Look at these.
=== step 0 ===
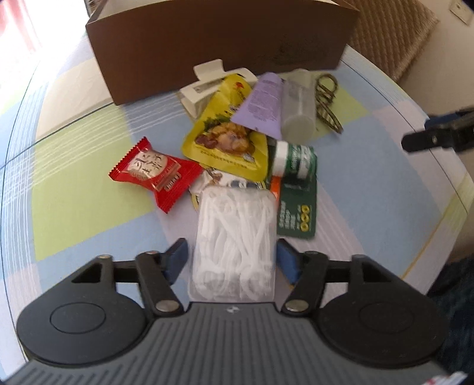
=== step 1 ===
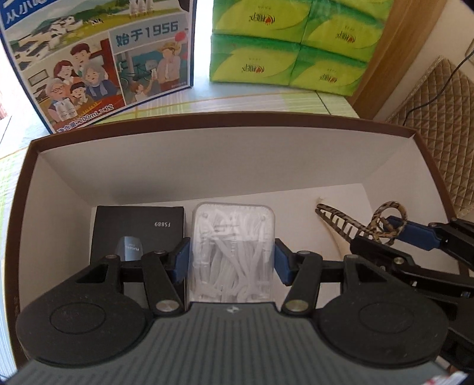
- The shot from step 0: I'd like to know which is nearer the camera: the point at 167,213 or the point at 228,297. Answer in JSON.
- {"result": "point at 228,297"}
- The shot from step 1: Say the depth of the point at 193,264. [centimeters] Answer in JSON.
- {"result_cm": 12.9}
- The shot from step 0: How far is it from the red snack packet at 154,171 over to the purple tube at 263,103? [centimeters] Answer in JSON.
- {"result_cm": 12.1}
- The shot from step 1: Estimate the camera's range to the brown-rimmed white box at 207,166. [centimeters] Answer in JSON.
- {"result_cm": 17.4}
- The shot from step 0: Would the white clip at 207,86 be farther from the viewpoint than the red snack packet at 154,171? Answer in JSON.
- {"result": true}
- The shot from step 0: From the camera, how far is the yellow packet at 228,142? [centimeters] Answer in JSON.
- {"result_cm": 20.0}
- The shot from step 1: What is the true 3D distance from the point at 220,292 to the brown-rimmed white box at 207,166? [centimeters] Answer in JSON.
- {"result_cm": 9.6}
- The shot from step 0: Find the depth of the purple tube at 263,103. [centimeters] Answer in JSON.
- {"result_cm": 20.3}
